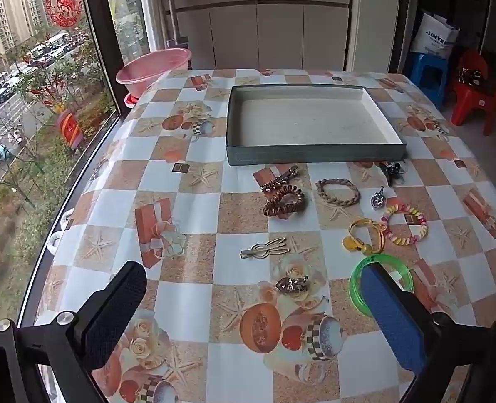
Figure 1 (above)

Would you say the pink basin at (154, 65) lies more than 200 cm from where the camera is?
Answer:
no
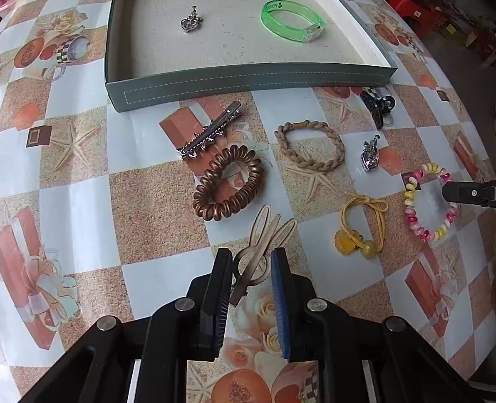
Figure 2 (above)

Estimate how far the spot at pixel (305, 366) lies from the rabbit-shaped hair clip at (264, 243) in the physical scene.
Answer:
10.8 cm
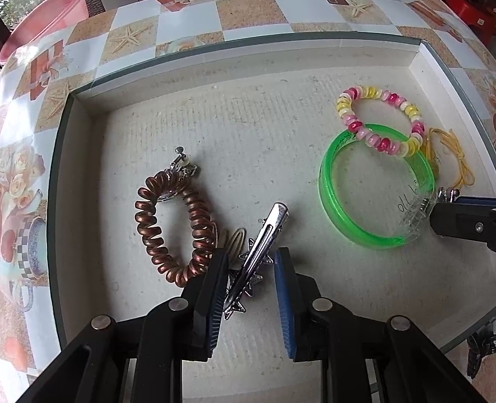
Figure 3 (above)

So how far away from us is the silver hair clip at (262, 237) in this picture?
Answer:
12.6 cm
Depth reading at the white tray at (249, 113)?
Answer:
16.4 cm
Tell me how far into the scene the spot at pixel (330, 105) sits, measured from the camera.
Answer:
16.4 cm
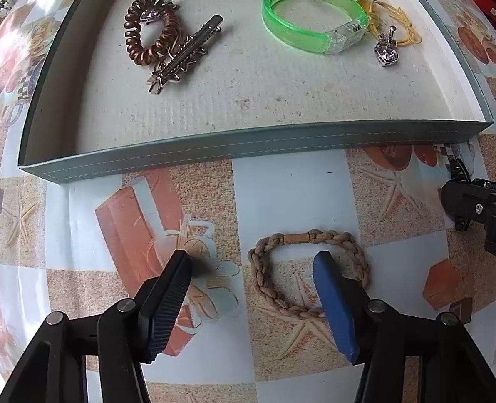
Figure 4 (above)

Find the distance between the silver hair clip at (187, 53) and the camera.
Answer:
13.5 cm
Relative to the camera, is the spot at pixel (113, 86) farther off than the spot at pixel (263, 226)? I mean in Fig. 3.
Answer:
yes
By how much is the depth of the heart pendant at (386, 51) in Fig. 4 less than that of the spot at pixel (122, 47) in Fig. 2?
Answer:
6.3 cm
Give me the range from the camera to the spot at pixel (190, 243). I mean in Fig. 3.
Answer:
13.9 cm
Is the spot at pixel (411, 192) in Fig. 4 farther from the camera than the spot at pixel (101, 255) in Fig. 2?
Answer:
no
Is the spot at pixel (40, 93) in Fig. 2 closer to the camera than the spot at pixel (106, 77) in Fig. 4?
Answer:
no
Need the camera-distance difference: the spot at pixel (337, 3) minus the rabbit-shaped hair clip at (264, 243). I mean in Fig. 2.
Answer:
13.6 cm
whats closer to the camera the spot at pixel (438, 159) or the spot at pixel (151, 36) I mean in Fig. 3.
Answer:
the spot at pixel (438, 159)
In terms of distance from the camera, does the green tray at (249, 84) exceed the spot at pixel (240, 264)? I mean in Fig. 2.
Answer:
yes
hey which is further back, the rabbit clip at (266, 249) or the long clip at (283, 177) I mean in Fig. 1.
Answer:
the long clip
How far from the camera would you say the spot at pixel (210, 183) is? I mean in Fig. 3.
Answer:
14.9 cm
